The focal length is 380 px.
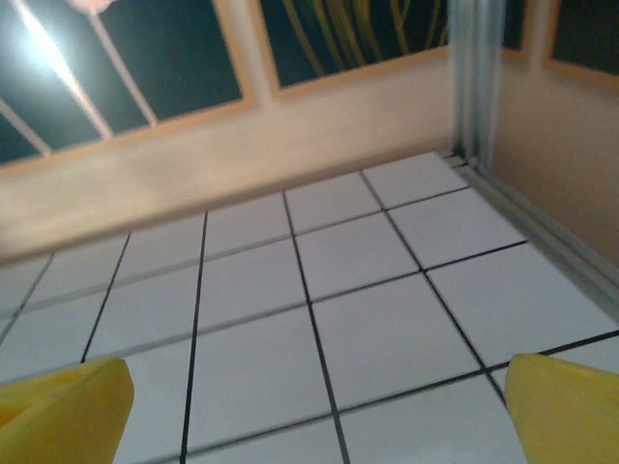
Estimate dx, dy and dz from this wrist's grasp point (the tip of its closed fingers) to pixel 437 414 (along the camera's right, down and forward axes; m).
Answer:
(0.075, 0.073, 0.135)

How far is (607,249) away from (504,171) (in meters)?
0.16

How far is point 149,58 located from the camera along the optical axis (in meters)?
0.40

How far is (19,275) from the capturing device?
0.45 metres

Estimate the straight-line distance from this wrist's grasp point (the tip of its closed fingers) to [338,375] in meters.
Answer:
0.18

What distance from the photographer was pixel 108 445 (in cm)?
8.4

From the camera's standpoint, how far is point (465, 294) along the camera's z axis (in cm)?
29.4

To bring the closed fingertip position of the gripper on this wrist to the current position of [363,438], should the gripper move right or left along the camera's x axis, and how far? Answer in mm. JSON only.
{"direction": "right", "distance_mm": 30}

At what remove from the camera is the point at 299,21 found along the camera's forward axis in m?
0.41

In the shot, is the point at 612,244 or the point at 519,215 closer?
the point at 612,244

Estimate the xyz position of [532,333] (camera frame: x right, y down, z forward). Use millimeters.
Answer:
(151, 66, 256)

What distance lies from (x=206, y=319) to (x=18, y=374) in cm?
16.8

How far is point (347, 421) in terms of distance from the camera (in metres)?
0.23

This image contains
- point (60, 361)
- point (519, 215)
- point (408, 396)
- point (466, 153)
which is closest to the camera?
point (408, 396)

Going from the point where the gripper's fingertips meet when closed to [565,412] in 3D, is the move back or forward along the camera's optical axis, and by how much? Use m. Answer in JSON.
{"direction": "back", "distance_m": 0.021}

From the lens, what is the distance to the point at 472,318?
0.28 meters

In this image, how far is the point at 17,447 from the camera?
0.196 feet

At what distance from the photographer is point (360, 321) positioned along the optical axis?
0.29 meters

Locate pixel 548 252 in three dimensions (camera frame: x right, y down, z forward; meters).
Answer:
(0.208, 0.015, 0.329)

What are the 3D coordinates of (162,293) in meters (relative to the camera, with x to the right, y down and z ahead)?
(-0.143, 0.056, 0.373)

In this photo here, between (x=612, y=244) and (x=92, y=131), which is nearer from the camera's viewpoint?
(x=612, y=244)

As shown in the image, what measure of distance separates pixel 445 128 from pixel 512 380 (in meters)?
0.48

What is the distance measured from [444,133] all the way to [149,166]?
0.39 meters

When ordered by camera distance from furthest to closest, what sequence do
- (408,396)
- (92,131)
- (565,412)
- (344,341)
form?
(92,131)
(344,341)
(408,396)
(565,412)

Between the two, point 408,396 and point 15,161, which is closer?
point 408,396

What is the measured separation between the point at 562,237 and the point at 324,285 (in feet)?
0.71

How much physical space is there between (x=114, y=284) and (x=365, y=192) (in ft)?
0.95
